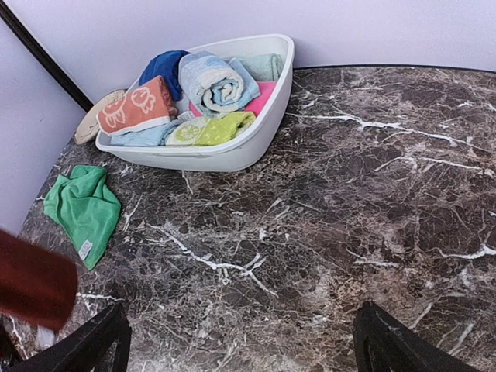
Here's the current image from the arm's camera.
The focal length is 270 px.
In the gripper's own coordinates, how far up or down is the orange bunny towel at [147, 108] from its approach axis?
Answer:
Up 3.1 centimetres
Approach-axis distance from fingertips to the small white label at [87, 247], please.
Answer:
26.1 centimetres
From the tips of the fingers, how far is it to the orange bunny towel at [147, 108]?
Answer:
37.2 centimetres
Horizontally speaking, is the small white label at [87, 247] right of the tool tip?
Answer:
No
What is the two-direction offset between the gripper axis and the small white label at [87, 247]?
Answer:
Left 27.5 centimetres / down 18.8 centimetres
